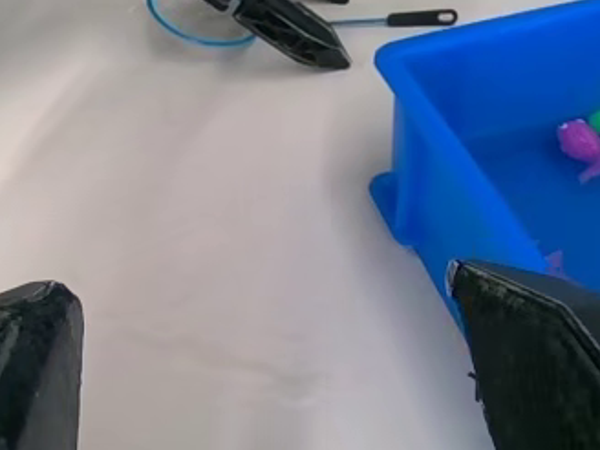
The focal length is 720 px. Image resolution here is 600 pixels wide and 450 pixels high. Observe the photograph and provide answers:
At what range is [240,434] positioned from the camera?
291 mm

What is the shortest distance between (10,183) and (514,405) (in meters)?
0.372

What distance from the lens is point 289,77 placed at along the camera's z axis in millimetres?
460

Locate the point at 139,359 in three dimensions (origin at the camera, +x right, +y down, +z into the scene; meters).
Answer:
(-0.072, 0.060, 0.315)

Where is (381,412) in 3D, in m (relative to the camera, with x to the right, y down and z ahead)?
(0.033, 0.077, 0.299)

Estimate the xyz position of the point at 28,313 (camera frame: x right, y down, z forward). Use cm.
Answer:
(-2.9, 1.0, 7.4)

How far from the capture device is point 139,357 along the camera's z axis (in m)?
0.315

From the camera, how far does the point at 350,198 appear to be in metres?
0.381

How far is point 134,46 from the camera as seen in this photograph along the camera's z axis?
491 mm

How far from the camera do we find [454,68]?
1.069 ft

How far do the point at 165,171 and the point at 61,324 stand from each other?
0.332 metres

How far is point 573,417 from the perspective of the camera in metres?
0.071

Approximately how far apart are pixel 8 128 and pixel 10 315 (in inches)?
15.74

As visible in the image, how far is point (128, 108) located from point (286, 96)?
9.8cm

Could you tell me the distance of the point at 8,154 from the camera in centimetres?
41.9

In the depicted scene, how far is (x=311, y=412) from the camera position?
0.978 feet

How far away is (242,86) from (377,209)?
13.6 centimetres
